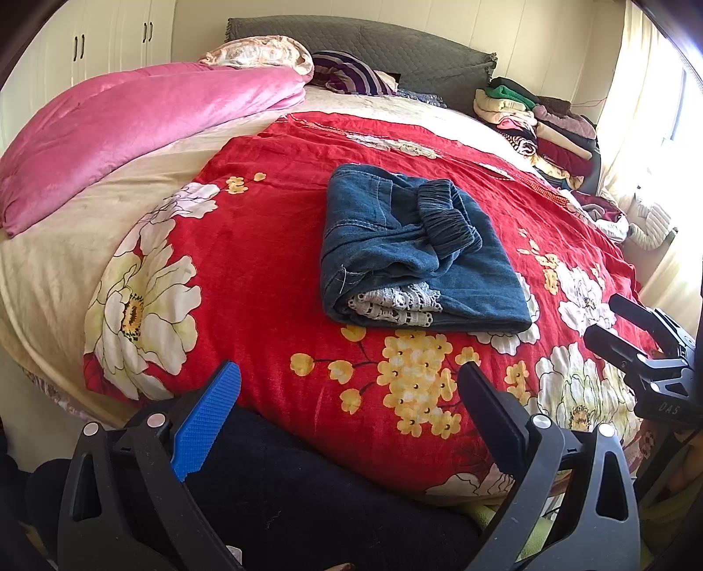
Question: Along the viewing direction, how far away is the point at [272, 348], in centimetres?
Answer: about 18.4 cm

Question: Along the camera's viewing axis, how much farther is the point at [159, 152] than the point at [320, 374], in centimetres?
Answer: about 23.0 cm

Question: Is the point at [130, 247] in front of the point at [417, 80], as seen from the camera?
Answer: yes

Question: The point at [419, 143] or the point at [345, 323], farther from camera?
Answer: the point at [419, 143]

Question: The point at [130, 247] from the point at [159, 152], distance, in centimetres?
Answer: about 36.0 cm

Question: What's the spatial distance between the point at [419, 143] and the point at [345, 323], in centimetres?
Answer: about 55.3 cm

